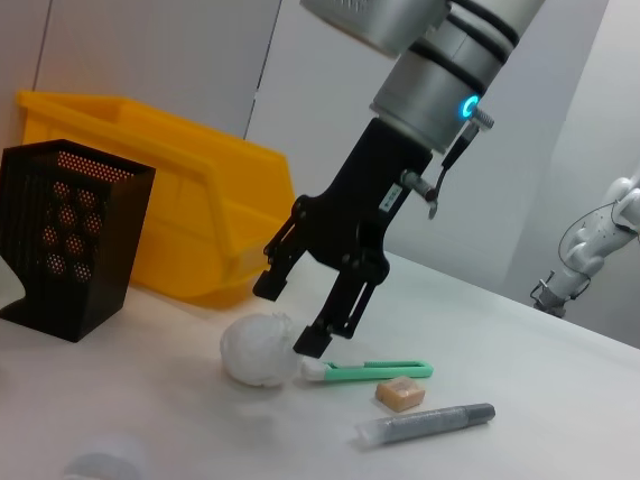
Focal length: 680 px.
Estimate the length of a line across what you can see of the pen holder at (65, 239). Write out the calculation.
Real size ≈ 13.3 cm
Opposite edges: (39, 330), (83, 147)
Apparent size = √((83 - 39)² + (330 - 147)²) = 188 px
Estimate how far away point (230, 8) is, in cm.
80.0
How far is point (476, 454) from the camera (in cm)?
45.5
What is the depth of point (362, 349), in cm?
56.3
